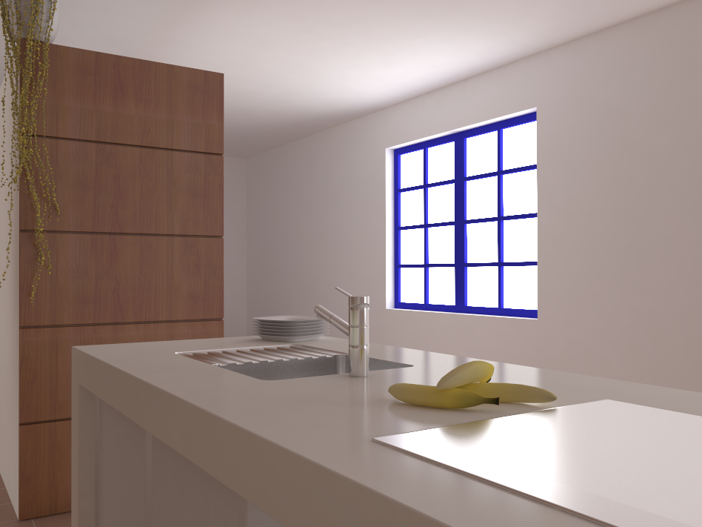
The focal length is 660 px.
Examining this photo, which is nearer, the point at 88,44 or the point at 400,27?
the point at 400,27

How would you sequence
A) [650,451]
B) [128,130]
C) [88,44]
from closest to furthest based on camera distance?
[650,451], [128,130], [88,44]

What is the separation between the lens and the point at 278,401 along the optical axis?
3.70 feet

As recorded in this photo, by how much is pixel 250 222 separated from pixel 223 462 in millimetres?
7403

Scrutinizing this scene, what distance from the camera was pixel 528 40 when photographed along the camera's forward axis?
4.19m

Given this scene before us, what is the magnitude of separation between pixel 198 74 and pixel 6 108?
95cm

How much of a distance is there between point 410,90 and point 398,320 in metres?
1.93

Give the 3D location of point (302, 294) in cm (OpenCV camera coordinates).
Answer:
(-53, 34, 714)

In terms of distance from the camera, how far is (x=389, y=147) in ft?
19.2

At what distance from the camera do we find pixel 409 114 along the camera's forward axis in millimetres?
5595

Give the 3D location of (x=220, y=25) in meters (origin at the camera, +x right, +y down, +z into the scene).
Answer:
(-0.78, -1.41, 3.91)

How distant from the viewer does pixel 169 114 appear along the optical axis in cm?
306

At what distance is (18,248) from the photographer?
107 inches

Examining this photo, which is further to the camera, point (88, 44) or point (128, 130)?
point (88, 44)

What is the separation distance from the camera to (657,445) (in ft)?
2.69

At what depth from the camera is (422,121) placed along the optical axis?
5.45 meters

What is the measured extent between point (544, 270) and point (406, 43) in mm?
1736

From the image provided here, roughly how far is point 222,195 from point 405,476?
264cm

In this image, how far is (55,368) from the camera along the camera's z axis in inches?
109

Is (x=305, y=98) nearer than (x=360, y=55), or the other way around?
(x=360, y=55)

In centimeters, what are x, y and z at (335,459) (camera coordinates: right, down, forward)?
(-2, 23, 77)

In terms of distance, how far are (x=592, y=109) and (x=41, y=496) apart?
144 inches

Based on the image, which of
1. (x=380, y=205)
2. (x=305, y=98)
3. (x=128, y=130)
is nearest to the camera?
(x=128, y=130)
